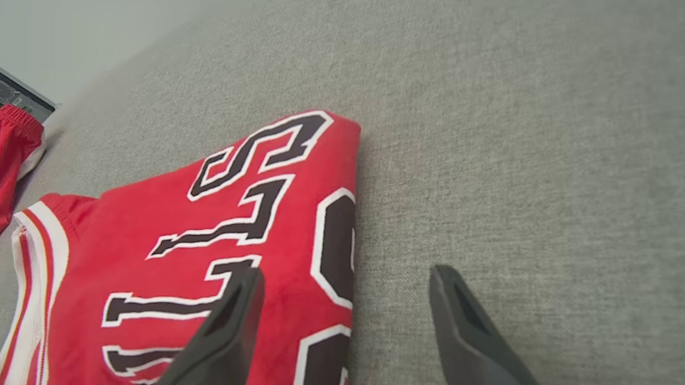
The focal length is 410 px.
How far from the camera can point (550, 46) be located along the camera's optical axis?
0.467 ft

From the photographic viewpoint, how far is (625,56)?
12.6cm

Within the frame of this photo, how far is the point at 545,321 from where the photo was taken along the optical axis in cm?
10.0

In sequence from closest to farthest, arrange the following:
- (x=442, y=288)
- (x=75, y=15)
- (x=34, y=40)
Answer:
(x=442, y=288) < (x=75, y=15) < (x=34, y=40)

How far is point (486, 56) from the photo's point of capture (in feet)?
0.507

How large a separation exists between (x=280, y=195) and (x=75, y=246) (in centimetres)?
13.0

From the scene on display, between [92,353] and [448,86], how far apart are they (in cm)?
16.1

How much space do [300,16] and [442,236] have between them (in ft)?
0.605

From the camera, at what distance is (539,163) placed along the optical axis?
0.400 ft

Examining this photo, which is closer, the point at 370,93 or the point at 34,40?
the point at 370,93

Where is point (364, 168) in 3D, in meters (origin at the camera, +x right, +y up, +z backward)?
(0.008, 0.009, -0.157)

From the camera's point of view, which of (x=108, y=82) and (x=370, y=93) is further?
(x=108, y=82)

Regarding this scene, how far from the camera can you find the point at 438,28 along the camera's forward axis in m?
0.177

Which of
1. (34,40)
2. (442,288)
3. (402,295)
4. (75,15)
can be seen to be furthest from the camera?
(34,40)

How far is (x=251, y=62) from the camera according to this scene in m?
0.258

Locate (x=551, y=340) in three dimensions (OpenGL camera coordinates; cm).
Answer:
(5.2, -3.6, -9.7)

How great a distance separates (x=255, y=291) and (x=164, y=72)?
304 millimetres

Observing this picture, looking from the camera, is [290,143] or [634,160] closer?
[634,160]

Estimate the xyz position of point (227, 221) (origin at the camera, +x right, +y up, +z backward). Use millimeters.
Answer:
(-42, -11, -147)

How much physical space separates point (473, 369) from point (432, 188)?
72mm

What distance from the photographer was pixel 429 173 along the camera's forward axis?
141 mm

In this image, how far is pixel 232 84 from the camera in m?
0.256
